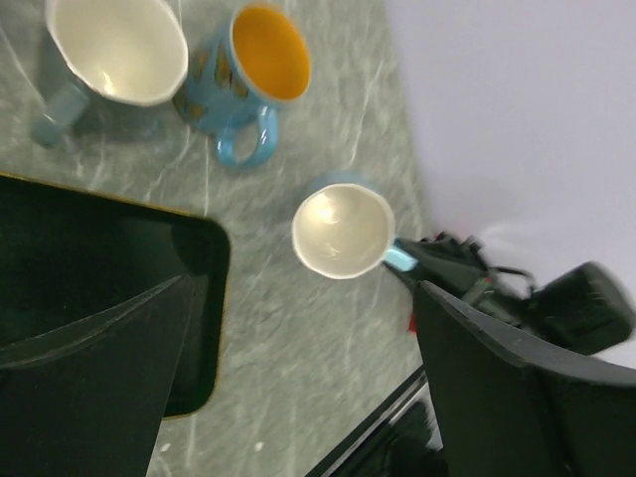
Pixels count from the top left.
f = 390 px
Question: If the handle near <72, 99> were shoved sideways into the light blue mug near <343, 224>, which side of the handle would take the hit, right or left, as the camera sees it?
(A) left
(B) right
Answer: B

Question: Suppose the handle and a cup placed at the exact middle of the image trade positions. Which way does the handle travel, right or left?
(A) left
(B) right
Answer: B

Question: Once the picture is rotated 180 degrees, which would have the larger top-origin y pixel value, the light blue mug or the handle?
(A) the light blue mug
(B) the handle
Answer: B

Question: If this photo were flipped vertically, which side would the black tray near <80, 252> be on, left or right?
(A) right
(B) left
Answer: B

